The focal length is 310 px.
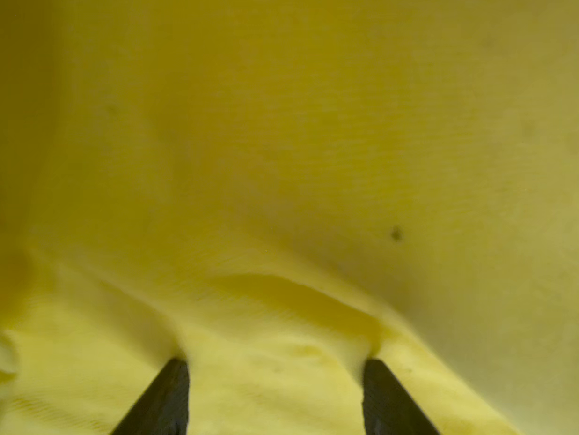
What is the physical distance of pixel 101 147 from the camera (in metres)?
0.066

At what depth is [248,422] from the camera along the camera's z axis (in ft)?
0.414

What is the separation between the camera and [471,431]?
0.140 m

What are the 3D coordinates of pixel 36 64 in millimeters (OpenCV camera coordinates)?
(-49, -28, 57)

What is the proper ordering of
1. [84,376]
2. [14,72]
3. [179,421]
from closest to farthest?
[14,72], [179,421], [84,376]

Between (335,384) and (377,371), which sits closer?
(377,371)

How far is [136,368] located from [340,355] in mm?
69

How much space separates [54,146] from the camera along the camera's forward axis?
66mm

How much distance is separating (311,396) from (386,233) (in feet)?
0.227

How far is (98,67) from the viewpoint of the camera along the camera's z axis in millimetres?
59

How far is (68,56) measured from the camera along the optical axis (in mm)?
57

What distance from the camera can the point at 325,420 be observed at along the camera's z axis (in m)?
0.126

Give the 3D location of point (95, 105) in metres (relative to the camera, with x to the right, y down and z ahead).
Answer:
(-0.040, -0.022, 0.062)

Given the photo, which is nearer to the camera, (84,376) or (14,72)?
(14,72)

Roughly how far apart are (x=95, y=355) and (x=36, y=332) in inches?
0.73

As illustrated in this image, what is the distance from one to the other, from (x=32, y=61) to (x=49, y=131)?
0.52 inches

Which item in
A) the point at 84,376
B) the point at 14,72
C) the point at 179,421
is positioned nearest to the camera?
the point at 14,72

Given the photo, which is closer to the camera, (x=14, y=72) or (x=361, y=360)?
(x=14, y=72)

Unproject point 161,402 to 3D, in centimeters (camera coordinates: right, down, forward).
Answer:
(-3.1, 4.1, 7.6)

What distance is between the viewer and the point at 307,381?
0.366 ft

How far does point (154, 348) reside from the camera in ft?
0.327

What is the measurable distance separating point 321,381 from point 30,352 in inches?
3.79

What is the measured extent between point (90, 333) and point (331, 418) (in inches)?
3.59
